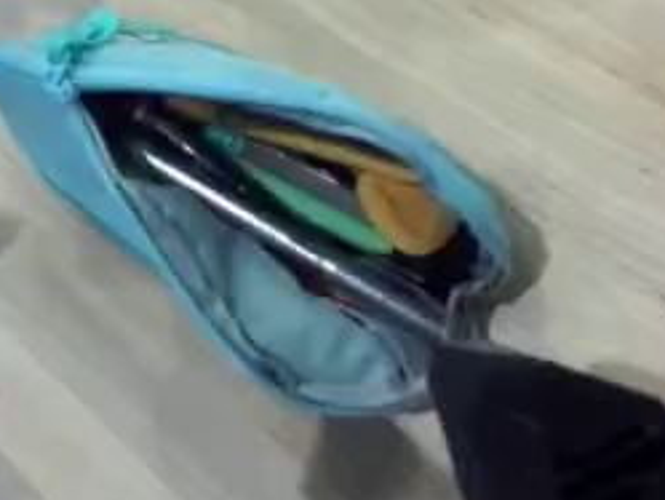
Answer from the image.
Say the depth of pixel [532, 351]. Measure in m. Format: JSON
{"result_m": 0.382}
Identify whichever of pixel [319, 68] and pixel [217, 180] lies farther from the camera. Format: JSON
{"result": "pixel [319, 68]"}
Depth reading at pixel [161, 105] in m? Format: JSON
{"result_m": 0.367}
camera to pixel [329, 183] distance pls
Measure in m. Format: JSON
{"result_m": 0.380}
